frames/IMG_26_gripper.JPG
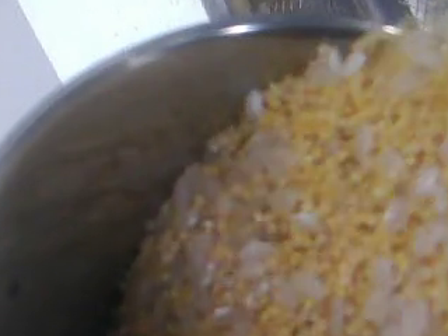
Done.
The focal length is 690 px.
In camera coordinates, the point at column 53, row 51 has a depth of 46.9 cm.
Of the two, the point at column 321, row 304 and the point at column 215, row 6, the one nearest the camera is the point at column 321, row 304.
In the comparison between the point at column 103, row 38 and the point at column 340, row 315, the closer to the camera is the point at column 340, row 315.
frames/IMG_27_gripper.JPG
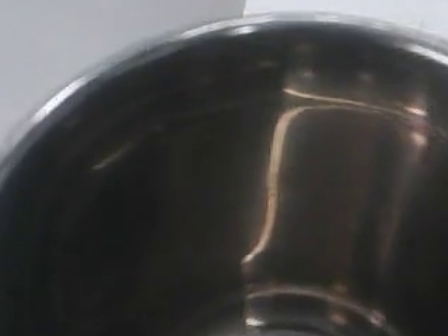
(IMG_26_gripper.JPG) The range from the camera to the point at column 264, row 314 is 7.7 cm.
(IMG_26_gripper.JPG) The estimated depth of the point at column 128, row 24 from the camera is 34.6 cm.
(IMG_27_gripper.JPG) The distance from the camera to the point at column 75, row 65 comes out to 97.4 cm.
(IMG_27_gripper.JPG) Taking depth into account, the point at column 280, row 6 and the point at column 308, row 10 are 4.5 cm apart.
